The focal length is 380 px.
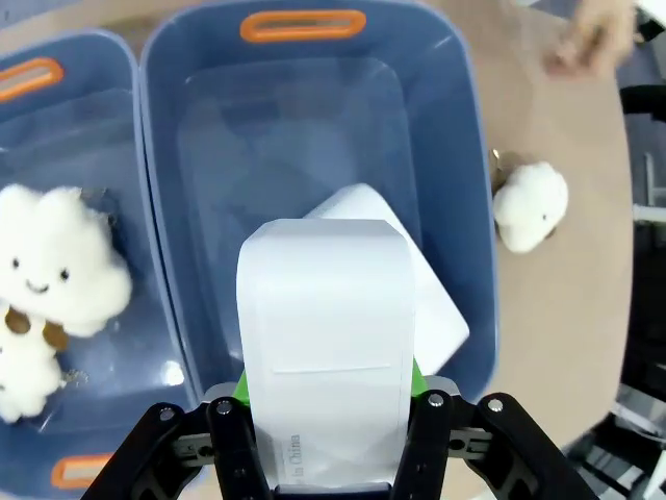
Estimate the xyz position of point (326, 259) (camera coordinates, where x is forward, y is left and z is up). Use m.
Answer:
(0.093, 0.002, -0.001)

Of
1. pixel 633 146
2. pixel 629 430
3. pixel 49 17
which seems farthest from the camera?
pixel 629 430

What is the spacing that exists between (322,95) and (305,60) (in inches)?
1.23

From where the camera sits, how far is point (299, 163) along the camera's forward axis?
0.279m

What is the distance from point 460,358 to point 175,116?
28.2cm

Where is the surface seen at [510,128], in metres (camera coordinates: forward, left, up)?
(0.342, -0.182, 0.130)

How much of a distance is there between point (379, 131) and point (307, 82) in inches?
2.75

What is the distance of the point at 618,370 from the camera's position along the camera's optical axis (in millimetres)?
466

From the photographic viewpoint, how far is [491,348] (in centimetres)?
24.9

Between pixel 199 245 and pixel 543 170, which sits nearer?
pixel 199 245

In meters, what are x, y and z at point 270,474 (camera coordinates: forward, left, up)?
(0.100, 0.019, -0.066)

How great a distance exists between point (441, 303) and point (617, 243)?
377mm

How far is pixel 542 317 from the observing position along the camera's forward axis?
38.6 cm

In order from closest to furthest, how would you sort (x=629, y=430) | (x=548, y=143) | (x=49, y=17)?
1. (x=49, y=17)
2. (x=548, y=143)
3. (x=629, y=430)

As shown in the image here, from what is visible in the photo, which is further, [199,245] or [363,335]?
[199,245]

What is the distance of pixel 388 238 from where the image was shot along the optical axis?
10.0cm

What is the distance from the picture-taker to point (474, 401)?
0.806 ft

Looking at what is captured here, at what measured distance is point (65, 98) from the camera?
0.215 metres

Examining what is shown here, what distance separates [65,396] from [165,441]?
245 mm

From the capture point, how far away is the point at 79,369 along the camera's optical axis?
0.808 ft

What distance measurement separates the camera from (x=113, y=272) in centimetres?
18.8

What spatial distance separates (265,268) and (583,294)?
0.462 metres

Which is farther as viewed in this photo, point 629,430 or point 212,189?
point 629,430
